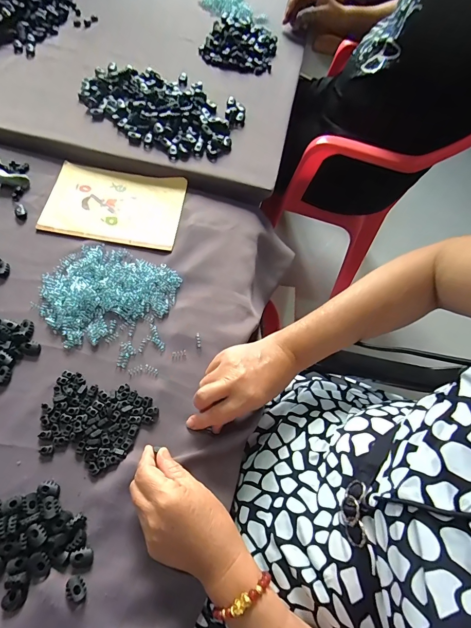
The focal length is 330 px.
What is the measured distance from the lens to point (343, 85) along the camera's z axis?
0.781 meters

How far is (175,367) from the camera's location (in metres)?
0.417

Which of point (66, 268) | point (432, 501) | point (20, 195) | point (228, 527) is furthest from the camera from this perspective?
point (20, 195)

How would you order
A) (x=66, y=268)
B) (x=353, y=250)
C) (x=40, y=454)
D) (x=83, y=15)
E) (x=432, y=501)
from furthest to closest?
(x=353, y=250) → (x=83, y=15) → (x=66, y=268) → (x=40, y=454) → (x=432, y=501)

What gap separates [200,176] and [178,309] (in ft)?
0.814

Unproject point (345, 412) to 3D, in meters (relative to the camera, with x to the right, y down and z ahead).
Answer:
(0.134, 0.127, 0.427)

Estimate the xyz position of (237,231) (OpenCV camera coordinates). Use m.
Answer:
(-0.003, -0.127, 0.552)

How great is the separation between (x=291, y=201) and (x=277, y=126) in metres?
0.273

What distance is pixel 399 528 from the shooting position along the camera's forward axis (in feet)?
0.775

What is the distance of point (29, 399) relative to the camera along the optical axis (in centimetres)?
37.0

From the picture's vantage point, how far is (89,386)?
15.36 inches

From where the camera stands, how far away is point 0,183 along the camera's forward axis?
52.1cm

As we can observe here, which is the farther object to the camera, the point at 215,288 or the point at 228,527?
the point at 215,288

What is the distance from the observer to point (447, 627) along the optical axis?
0.635 feet

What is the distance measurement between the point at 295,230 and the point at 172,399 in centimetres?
97.2

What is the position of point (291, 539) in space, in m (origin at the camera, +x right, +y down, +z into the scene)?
(0.055, 0.232, 0.328)

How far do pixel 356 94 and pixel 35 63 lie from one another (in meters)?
0.646

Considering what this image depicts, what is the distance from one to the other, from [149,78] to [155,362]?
0.555 metres

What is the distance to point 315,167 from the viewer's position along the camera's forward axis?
0.801m

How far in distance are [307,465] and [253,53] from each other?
0.804m

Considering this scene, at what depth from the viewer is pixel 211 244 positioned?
1.715ft

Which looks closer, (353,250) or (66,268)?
(66,268)

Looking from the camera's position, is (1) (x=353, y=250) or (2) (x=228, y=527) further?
(1) (x=353, y=250)
